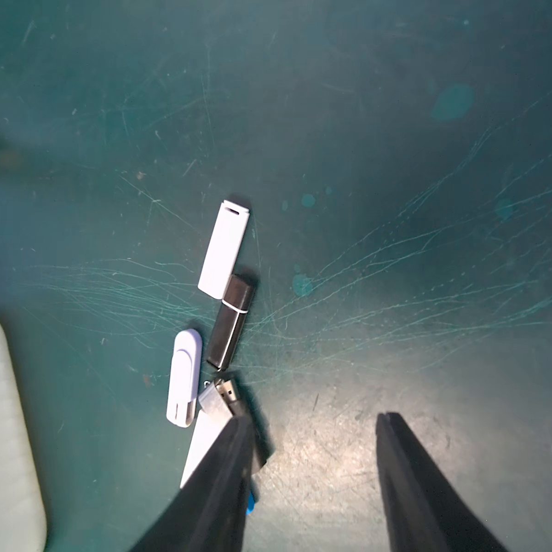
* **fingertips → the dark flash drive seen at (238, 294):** 11 centimetres
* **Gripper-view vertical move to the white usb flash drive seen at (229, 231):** Up
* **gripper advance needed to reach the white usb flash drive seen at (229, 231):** 12 centimetres
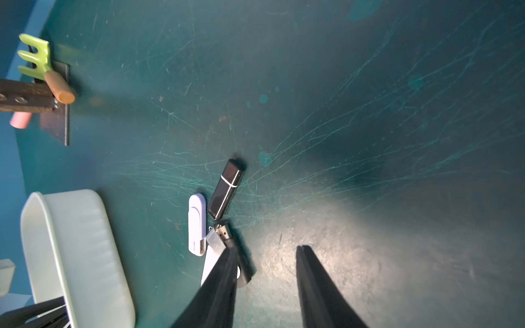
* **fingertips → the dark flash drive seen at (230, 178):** 8 centimetres
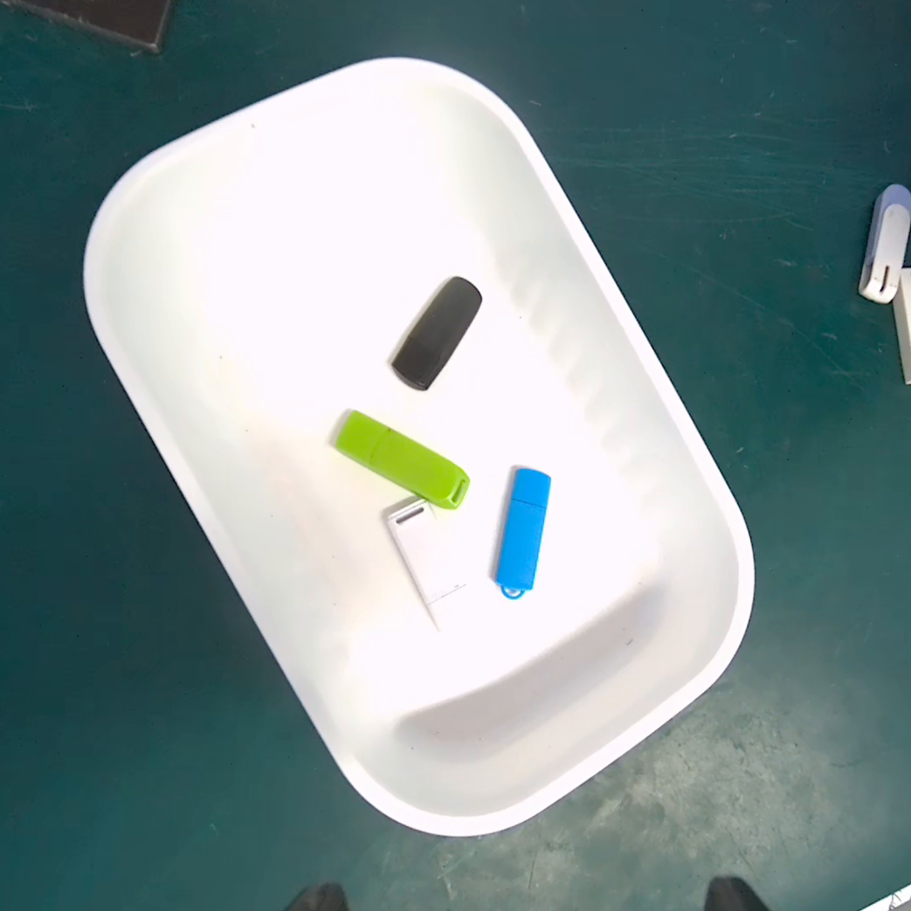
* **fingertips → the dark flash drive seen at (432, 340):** 21 centimetres
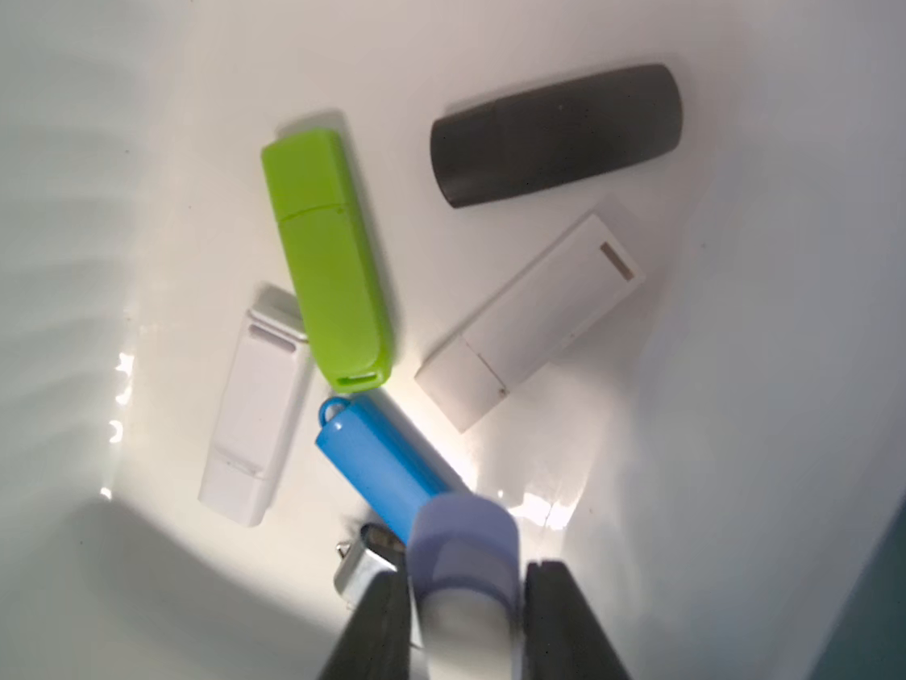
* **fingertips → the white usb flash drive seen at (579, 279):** 7 centimetres
